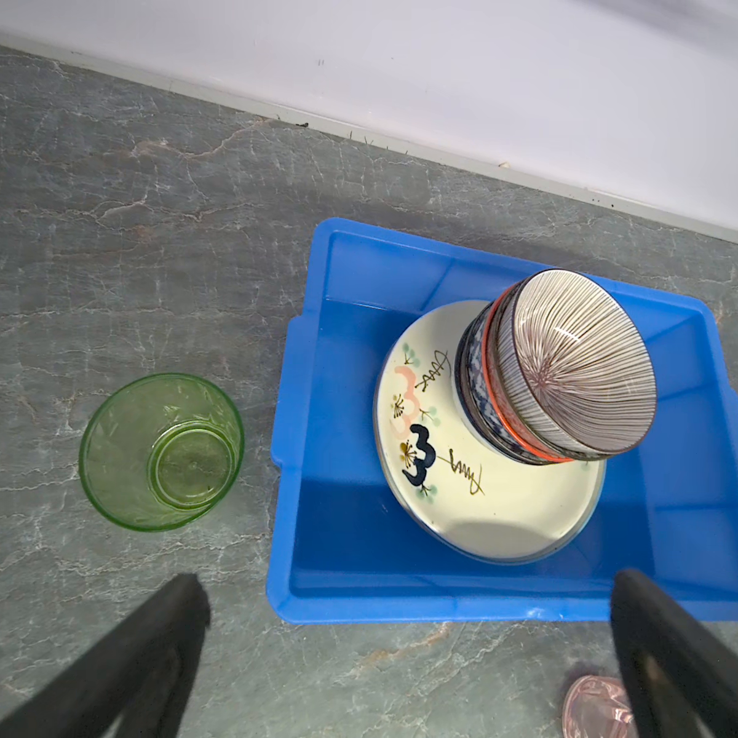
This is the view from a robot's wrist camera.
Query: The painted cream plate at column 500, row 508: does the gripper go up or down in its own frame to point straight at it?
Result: down
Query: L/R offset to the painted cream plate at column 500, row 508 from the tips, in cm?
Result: right by 8.3
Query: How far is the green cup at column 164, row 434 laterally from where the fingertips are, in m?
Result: left by 0.175
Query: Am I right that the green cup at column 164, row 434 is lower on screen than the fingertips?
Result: no
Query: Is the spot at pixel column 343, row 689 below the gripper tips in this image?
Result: yes
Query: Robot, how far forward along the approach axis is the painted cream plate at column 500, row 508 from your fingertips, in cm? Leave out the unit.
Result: 18.5
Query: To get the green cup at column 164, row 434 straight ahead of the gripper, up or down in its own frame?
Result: down
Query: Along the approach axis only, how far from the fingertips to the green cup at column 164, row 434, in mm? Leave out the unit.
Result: 199
